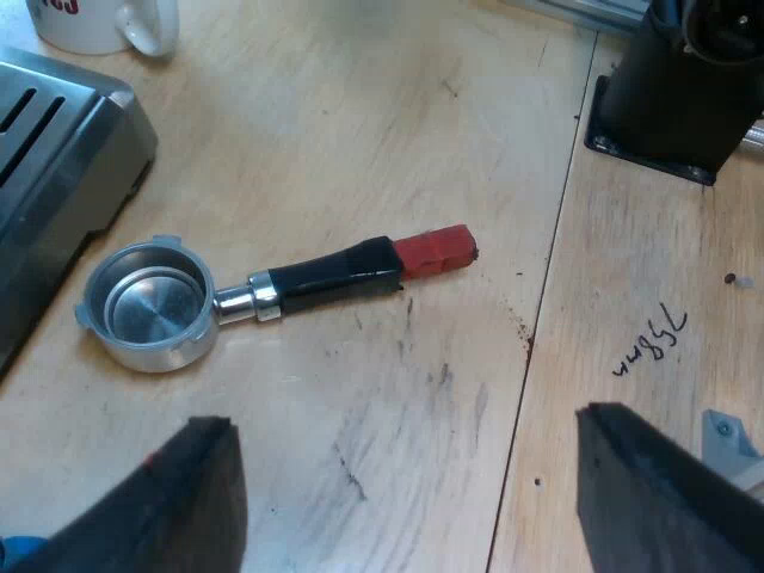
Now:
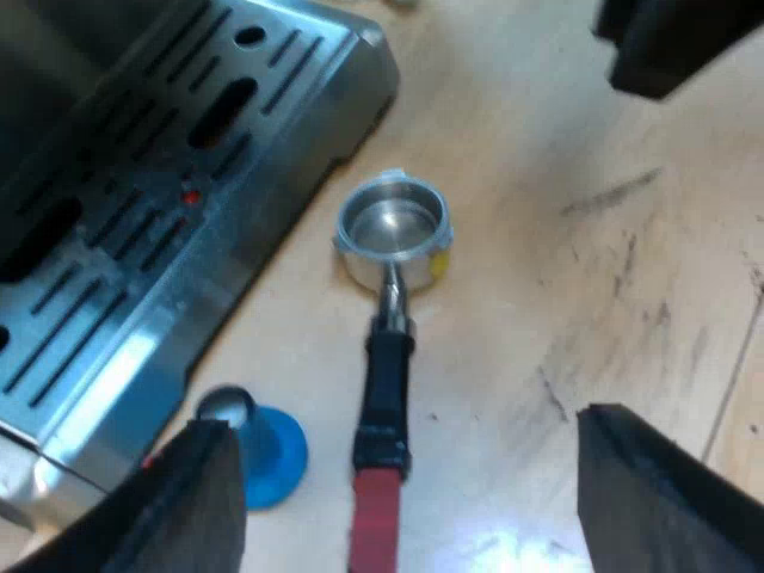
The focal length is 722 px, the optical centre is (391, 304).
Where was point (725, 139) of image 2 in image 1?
[482, 200]
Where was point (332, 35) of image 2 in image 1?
[74, 95]
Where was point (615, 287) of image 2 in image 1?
[398, 352]
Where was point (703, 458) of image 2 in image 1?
[495, 517]
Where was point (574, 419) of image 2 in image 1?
[373, 495]
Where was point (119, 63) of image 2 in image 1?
out of view
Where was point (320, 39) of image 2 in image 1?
[60, 100]
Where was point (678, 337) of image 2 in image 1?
[461, 396]
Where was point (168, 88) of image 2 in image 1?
out of view
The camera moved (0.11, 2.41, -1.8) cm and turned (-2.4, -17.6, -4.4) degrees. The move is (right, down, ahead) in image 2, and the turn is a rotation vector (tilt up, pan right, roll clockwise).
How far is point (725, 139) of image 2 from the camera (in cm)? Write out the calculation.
Match in image 1: (482, 200)
Lens distortion: small
Without the rotation = (482, 200) rotated by (2.4, 17.6, 4.4) degrees = (736, 174)
Disparity in y = 174 - 139 = 35 px
Pixels from centre = 174 - 304 = -130 px
Depth = (focal length * move down - pixels from centre * move ahead) / disparity = (722 * 2.41 - (-130) * (-1.8)) / 35 = (1740.02 - 234) / 35 = 1506.02 / 35 = 43.0 cm
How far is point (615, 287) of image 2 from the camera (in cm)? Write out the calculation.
Match in image 1: (398, 352)
Lens distortion: small
Without the rotation = (398, 352) rotated by (2.4, 17.6, 4.4) degrees = (625, 332)
Disparity in y = 332 - 287 = 45 px
Pixels from centre = 332 - 304 = 28 px
Depth = (focal length * move down - pixels from centre * move ahead) / disparity = (722 * 2.41 - 28 * (-1.8)) / 45 = (1740.02 - (-50.4)) / 45 = 1790.42 / 45 = 39.8 cm
